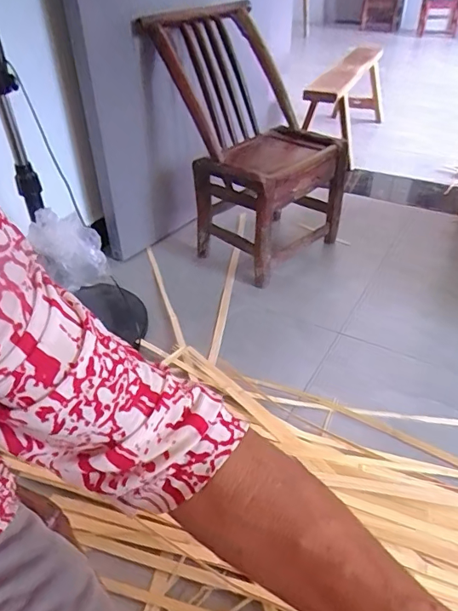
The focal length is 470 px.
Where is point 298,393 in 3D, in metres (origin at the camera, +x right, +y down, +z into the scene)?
(0.150, 0.190, 1.023)

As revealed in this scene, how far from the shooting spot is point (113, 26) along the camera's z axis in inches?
44.77

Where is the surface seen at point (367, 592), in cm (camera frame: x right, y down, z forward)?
(6.7, 14.0, 23.1)

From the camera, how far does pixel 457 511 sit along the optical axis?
2.501ft

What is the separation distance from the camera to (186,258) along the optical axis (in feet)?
5.038

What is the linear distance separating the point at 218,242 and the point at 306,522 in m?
1.231

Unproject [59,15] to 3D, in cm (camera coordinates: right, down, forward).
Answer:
(-40.4, -69.0, 113.3)

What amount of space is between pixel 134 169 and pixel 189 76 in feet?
1.016

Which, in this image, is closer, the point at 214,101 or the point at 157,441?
the point at 157,441

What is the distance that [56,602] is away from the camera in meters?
0.298

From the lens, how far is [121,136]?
1291 mm

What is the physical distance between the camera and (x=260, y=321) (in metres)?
1.358

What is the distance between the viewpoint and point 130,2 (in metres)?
1.152

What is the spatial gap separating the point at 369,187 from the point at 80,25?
1.457 metres

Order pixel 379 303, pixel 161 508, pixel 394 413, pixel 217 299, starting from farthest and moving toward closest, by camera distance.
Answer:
pixel 217 299 → pixel 379 303 → pixel 394 413 → pixel 161 508

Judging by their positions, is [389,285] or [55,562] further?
[389,285]

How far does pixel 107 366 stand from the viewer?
0.262 m

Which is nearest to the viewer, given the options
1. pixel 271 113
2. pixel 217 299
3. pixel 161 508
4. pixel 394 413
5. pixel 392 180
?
pixel 161 508

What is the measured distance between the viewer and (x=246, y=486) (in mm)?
273

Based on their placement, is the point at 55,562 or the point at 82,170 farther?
the point at 82,170

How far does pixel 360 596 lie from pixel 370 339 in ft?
3.208

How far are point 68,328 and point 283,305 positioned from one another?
3.714 ft

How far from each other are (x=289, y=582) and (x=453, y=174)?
7.564 ft
